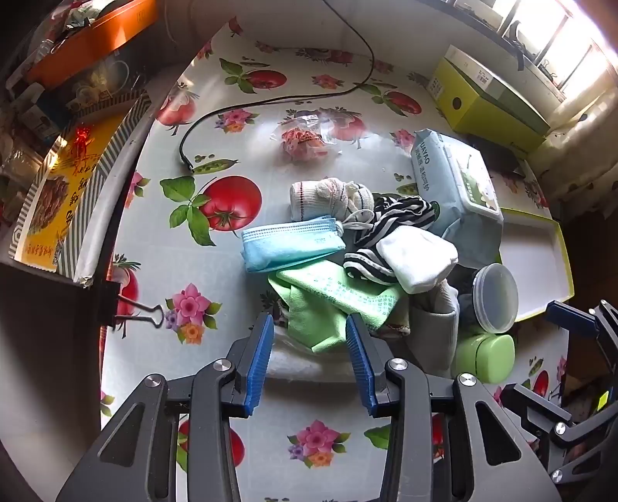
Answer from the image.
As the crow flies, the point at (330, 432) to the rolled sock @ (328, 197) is 22 centimetres.
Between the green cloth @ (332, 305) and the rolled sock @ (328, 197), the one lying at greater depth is the rolled sock.
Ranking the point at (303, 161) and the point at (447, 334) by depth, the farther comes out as the point at (303, 161).
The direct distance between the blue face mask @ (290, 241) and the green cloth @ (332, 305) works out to 6 centimetres.
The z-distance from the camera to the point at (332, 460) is 17 centimetres.
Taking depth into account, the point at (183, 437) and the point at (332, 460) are 15 centimetres apart.
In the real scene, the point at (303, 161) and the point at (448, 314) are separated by 22 centimetres, point to point.
